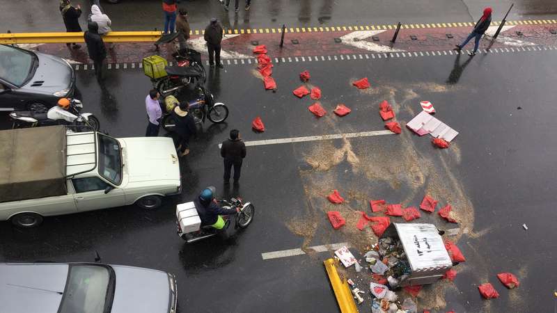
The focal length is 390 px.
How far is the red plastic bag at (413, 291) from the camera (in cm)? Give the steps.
Opposite edges: (404, 289), (421, 289)
True size: about 38.3 cm
Apparent size = 421 - 404 = 17 px
Depth = focal length * true size / apparent size = 390 * 38.3 / 17 = 878.6 cm
